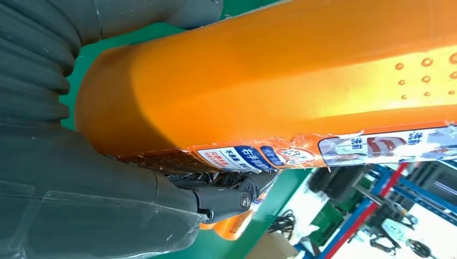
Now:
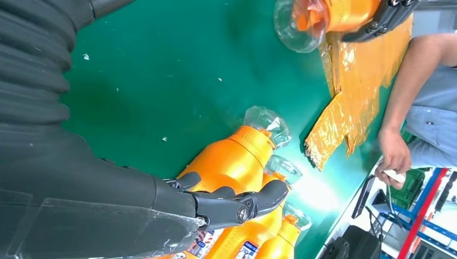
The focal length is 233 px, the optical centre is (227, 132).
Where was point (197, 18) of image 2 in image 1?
out of view
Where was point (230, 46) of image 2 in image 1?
out of view
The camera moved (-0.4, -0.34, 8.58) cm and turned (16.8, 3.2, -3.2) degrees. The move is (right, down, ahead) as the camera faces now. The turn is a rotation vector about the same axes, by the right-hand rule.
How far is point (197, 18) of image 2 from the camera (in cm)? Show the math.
Same point in image 1: out of view, so can't triangulate
Depth ≈ 21.9 cm
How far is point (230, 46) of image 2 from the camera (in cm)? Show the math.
Same point in image 1: out of view, so can't triangulate
Depth ≈ 25.3 cm
